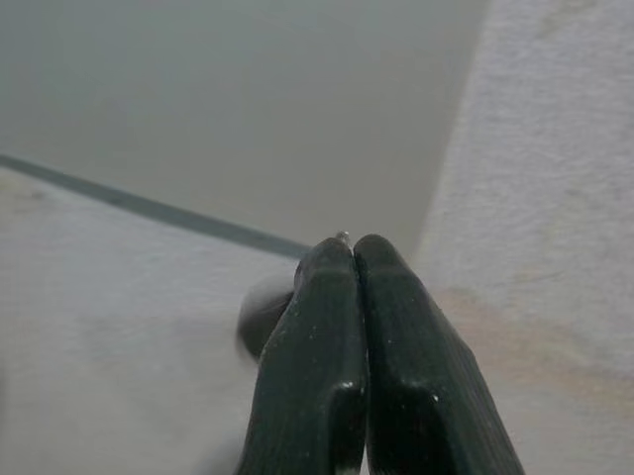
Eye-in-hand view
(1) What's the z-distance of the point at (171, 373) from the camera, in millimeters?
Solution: 225 mm.
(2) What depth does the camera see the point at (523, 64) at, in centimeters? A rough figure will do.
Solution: 12 cm.
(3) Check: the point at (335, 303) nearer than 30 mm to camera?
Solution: No.
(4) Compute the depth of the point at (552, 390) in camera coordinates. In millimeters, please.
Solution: 156 mm.
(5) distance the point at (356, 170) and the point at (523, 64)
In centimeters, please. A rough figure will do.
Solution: 6 cm.
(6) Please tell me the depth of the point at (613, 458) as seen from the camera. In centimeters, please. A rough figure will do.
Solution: 16 cm.
